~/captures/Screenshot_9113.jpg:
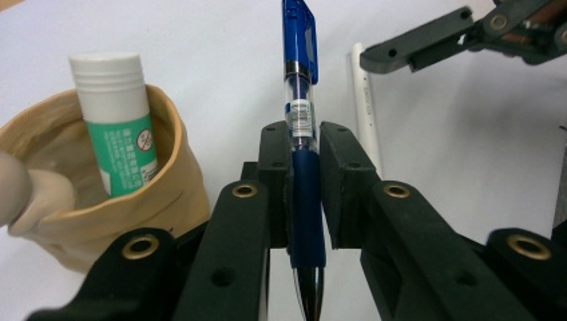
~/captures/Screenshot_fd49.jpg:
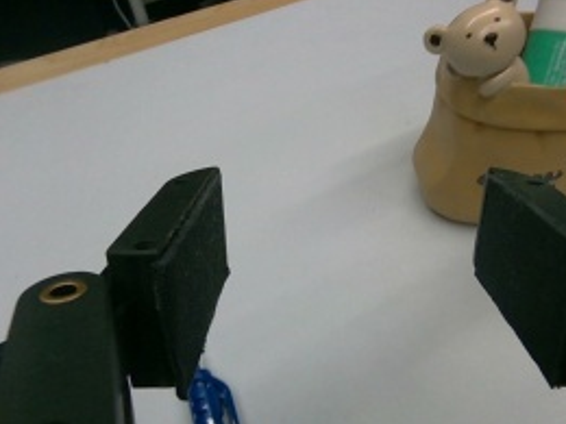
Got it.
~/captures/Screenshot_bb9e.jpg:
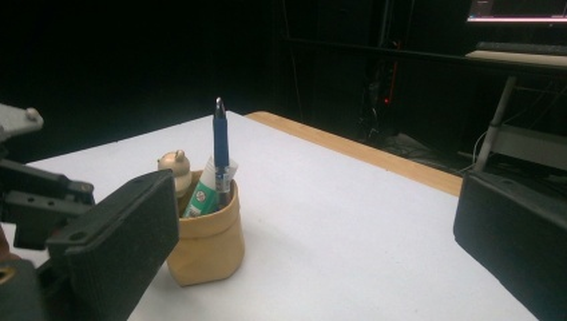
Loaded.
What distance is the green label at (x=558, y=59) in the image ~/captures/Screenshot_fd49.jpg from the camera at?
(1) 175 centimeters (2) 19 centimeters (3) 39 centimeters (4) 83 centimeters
2
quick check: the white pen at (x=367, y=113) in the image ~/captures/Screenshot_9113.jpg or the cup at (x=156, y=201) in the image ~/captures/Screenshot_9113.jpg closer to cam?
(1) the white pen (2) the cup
2
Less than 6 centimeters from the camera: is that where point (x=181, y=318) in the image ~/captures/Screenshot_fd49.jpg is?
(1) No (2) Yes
1
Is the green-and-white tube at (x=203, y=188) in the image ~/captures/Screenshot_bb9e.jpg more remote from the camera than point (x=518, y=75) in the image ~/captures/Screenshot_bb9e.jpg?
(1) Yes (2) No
2
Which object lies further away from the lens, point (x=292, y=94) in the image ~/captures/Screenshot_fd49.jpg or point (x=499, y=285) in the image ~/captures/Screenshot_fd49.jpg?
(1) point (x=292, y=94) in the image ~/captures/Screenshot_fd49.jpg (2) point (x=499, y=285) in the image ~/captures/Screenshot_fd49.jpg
1
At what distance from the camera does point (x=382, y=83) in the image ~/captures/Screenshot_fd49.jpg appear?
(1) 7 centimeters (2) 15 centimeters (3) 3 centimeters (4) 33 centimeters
4
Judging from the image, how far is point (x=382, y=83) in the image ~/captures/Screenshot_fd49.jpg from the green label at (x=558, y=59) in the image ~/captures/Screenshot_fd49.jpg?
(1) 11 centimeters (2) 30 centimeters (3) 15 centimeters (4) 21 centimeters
3
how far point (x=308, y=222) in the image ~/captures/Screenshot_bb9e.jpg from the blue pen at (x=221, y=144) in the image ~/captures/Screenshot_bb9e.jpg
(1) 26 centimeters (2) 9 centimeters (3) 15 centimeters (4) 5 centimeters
3
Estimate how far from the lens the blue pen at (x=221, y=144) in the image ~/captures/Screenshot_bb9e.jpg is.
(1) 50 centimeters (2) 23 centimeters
2
